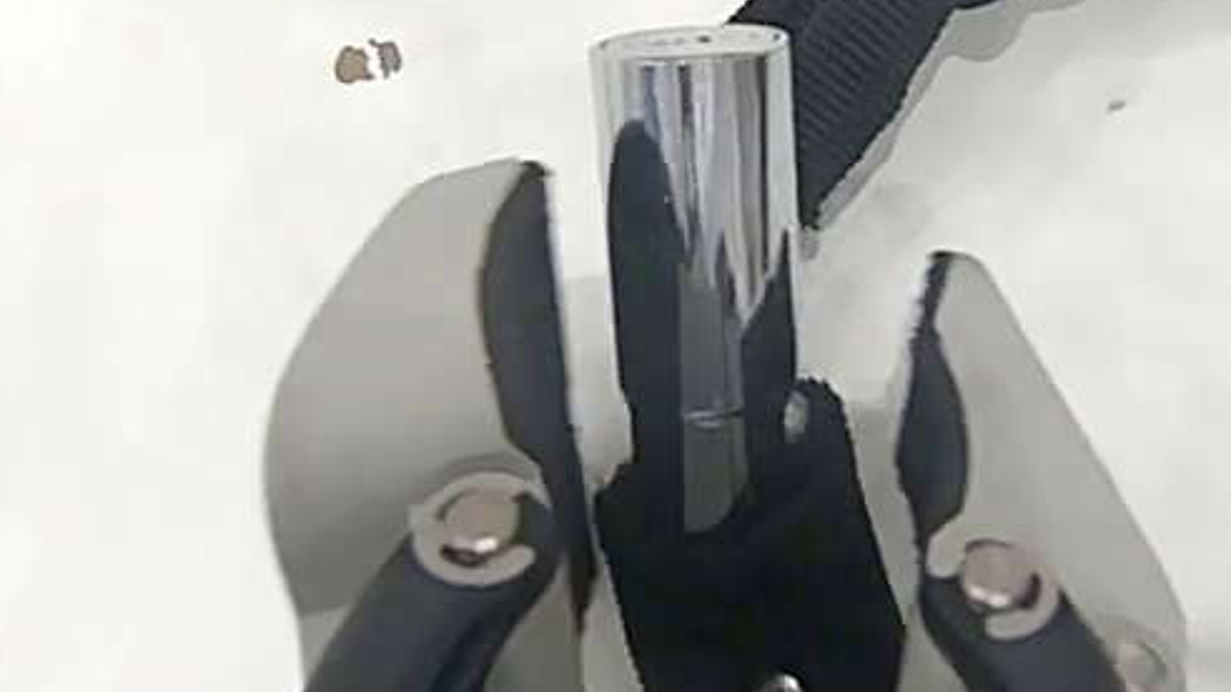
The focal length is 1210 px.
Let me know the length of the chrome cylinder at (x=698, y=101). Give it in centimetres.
4.6cm

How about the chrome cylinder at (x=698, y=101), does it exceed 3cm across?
no

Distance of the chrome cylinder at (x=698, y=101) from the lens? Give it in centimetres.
10.9cm

